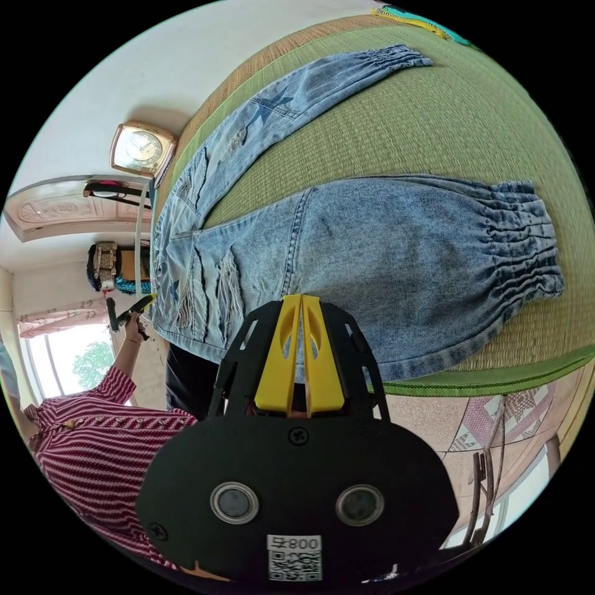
Input: I'm trying to tell which is farther from the camera, the surface at (316, 230) or the surface at (185, 242).
a: the surface at (185, 242) b: the surface at (316, 230)
Output: a
Input: how far away is the surface at (184, 382) from the camera in this shot
a: 32.0 centimetres b: 48.8 centimetres
Output: b
Input: What's the camera's distance to the surface at (374, 426)?
a: 6.9 centimetres b: 4.6 centimetres
Output: b
